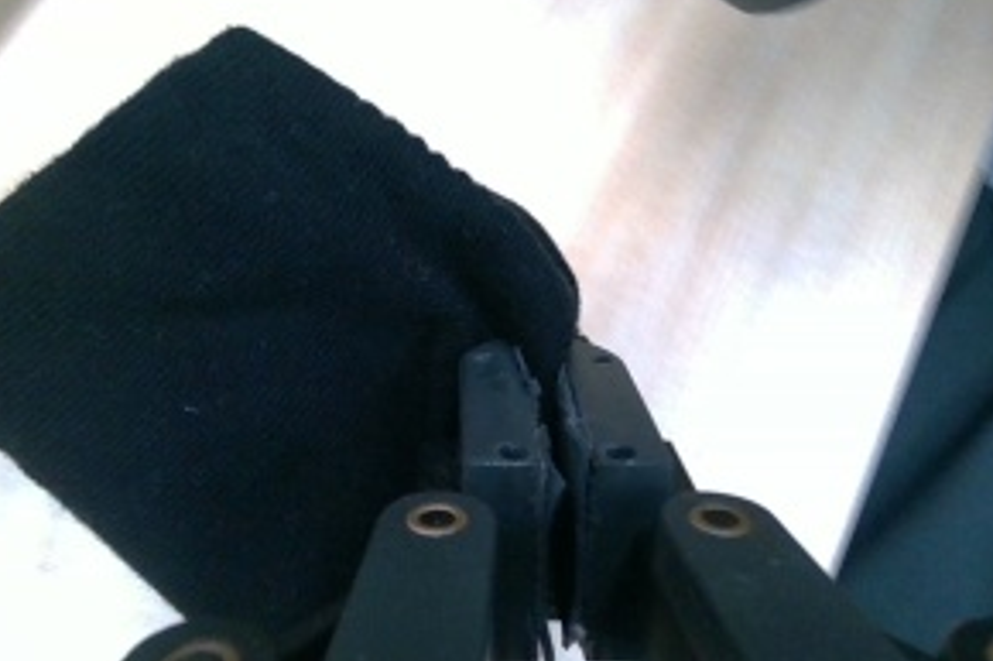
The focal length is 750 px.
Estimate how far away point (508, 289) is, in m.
0.111
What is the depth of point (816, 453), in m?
0.150
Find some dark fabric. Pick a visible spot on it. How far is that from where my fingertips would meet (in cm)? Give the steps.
Where the fingertips would meet: at (522, 409), depth: about 11.4 cm
Dark fabric: at (193, 323), depth: about 10.9 cm
Forward = object depth - fingertip depth = 10.9 - 11.4 = -0.5 cm
Right of the fingertips: about -4.8 cm
Down from the fingertips: about -1.3 cm
Straight-line distance = sqrt(forward^2 + right^2 + down^2) = sqrt((-0.5)^2 + (-4.8)^2 + (-1.3)^2) = 5.0 cm
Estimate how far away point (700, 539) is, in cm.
6.8
